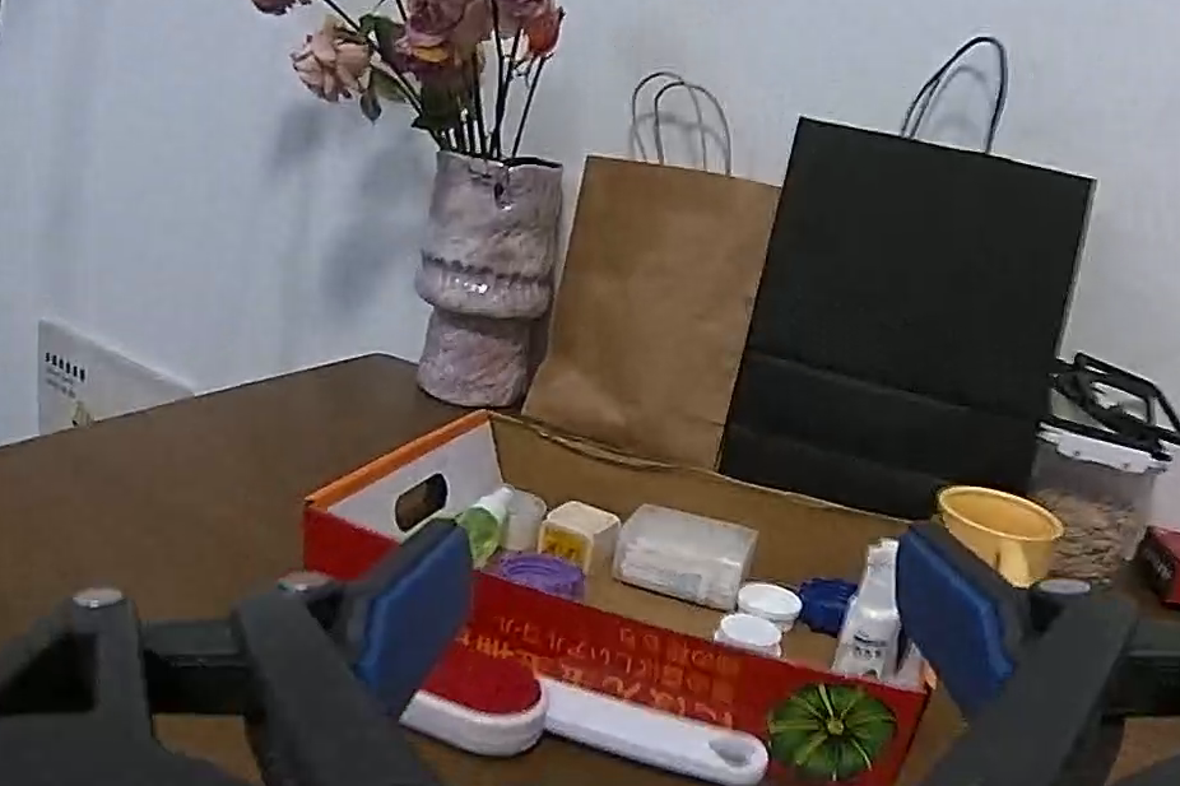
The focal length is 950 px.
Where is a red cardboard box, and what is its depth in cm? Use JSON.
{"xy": [637, 645], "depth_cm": 42.8}
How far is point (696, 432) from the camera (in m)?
0.846
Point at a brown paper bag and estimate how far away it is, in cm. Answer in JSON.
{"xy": [667, 242], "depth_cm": 87.4}
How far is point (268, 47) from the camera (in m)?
1.097
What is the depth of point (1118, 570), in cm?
74.0
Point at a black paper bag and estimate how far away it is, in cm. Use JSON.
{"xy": [900, 352], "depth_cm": 75.7}
